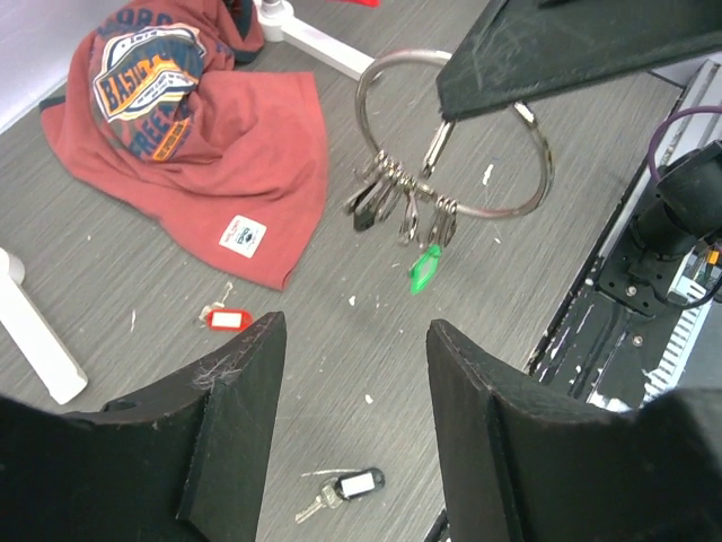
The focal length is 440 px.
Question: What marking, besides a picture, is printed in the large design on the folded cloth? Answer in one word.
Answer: Lettering

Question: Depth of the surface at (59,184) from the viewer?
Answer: approx. 21.4 inches

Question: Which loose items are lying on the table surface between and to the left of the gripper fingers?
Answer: Two tagged keys, a red cloth garment and white bars

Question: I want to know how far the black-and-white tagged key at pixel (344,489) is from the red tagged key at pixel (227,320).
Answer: approx. 8.2 inches

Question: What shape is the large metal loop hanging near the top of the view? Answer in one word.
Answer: Round

